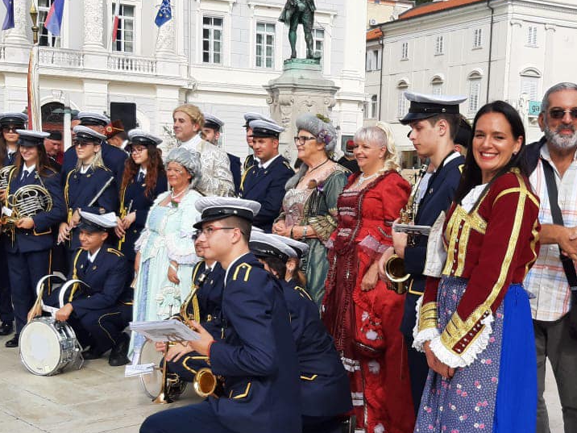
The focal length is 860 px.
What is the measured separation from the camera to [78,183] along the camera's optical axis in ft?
26.9

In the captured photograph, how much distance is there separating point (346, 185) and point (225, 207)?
2077 mm

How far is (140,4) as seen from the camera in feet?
125

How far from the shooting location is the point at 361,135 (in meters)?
5.39

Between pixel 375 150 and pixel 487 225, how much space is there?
212cm

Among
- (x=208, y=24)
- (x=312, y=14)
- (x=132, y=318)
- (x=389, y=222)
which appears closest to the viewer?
(x=389, y=222)

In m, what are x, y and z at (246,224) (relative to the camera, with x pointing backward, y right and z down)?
(-4.27, -0.20, 0.04)

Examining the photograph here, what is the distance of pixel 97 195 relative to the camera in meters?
8.00

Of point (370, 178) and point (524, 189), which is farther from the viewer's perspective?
point (370, 178)

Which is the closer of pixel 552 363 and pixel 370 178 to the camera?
pixel 552 363

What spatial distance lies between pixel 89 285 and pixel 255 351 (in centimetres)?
402

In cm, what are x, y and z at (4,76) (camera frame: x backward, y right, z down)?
(-3488, -1094, -540)

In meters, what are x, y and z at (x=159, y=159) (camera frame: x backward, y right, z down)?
(-8.08, -1.17, -0.52)

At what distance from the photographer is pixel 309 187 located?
6307 millimetres

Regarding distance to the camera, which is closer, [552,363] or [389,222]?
[552,363]

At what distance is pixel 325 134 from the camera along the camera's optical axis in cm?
630

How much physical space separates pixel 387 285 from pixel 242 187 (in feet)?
8.02

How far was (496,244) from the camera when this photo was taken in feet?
10.6

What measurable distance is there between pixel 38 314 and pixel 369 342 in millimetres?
3482

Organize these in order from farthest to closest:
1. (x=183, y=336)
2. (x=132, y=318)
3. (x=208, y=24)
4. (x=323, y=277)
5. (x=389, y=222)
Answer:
(x=208, y=24) → (x=132, y=318) → (x=323, y=277) → (x=389, y=222) → (x=183, y=336)

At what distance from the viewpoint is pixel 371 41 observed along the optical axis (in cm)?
5801

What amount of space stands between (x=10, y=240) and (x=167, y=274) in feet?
7.72

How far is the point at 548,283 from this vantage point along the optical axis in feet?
13.7
